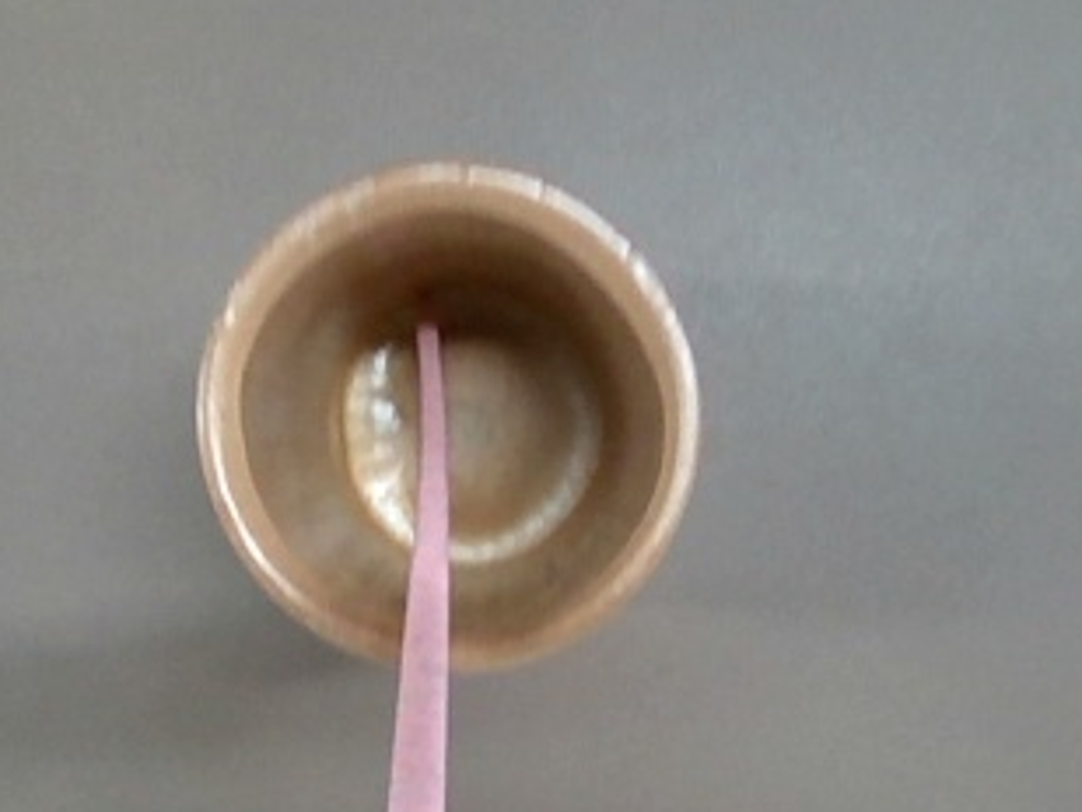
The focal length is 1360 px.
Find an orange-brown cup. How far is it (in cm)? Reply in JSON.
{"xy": [523, 488], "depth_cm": 32.6}
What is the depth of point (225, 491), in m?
0.224
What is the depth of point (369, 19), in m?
0.334
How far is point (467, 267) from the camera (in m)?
0.276
